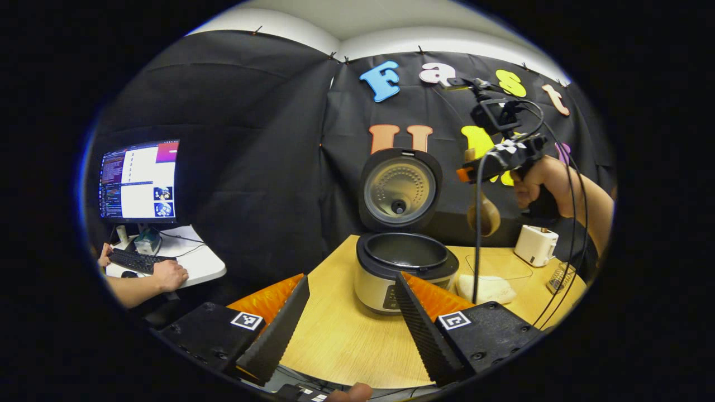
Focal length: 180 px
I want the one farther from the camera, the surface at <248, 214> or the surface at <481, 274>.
The surface at <248, 214>

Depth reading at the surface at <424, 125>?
71.5 centimeters

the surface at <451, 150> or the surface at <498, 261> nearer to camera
The surface at <498, 261>

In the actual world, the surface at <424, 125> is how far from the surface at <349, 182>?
48.6 centimeters

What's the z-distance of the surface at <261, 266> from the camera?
78.7 centimeters

